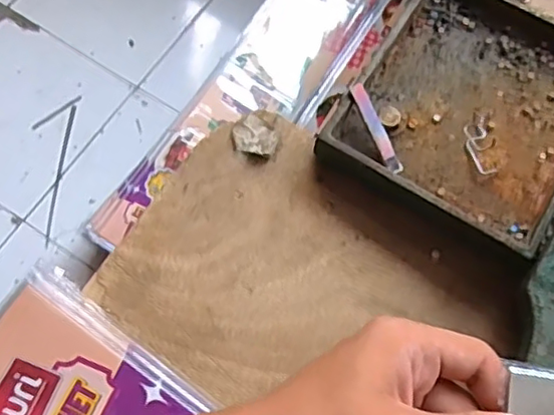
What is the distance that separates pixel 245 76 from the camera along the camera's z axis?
0.984 m

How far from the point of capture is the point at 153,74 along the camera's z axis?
4.051ft

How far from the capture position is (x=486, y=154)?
0.362m

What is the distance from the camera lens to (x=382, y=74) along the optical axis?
0.379m

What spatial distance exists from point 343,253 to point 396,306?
4.1 centimetres

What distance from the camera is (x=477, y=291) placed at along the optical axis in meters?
0.352

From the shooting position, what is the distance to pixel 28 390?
0.990 feet

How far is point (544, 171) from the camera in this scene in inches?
14.13

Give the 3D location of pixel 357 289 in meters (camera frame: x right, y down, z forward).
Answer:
(0.045, 0.045, 0.352)

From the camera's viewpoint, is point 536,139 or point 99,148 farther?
point 99,148

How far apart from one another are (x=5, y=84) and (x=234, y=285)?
1.065 m

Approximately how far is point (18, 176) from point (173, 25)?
0.433 m

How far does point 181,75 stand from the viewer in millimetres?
1230

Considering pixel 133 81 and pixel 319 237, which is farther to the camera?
pixel 133 81

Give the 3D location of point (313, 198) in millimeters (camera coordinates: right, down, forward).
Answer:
(21, -5, 365)

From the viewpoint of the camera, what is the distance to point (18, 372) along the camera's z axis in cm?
30.3

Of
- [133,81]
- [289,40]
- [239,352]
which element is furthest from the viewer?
[133,81]

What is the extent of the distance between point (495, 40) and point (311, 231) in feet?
0.548

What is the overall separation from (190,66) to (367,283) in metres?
0.967

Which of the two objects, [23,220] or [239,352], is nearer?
[239,352]

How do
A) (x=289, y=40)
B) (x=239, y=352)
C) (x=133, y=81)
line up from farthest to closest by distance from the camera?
(x=133, y=81) → (x=289, y=40) → (x=239, y=352)

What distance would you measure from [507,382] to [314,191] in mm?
148

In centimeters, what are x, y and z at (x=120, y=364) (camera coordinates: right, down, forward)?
(-7.5, 7.5, 30.3)
